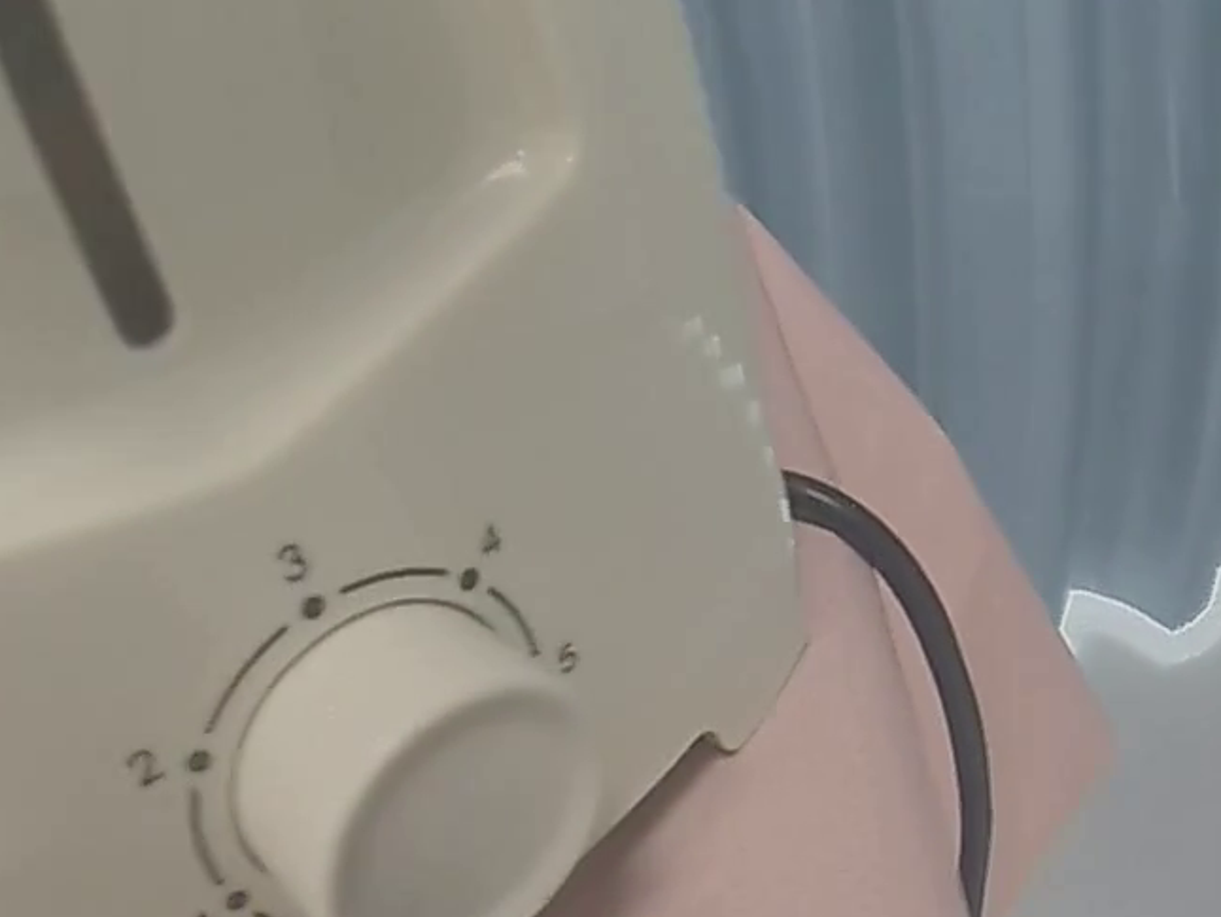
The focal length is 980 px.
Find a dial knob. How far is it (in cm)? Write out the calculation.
Position in the image: (439, 834)
Edges: (293, 912), (534, 656)
Size in pixels = √((534 − 293)² + (912 − 656)²) = 352 px
Actual size ≈ 2.7 cm
Distance = focal length × actual size ÷ size in pixels = 980 × 2.7 ÷ 352 = 7.5 cm
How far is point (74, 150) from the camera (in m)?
0.06
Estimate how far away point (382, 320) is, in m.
0.07
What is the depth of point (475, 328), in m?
0.08
